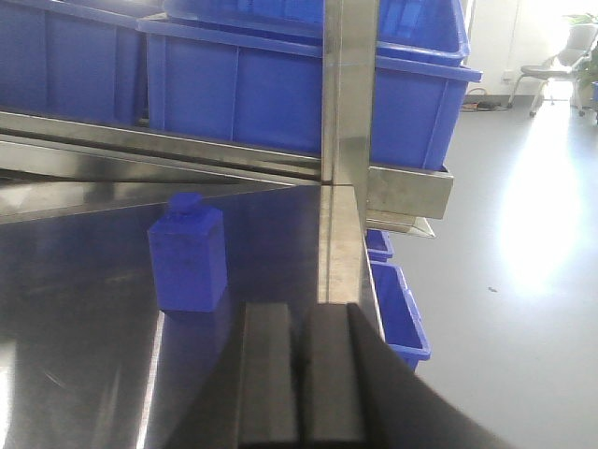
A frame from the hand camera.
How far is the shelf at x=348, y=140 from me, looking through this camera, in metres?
0.59 m
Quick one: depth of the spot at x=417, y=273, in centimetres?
185 cm
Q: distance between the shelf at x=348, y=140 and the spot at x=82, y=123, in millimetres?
372 mm
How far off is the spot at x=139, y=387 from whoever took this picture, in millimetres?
288 mm
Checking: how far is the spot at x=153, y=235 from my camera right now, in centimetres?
34 cm
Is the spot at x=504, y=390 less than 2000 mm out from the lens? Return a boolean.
true
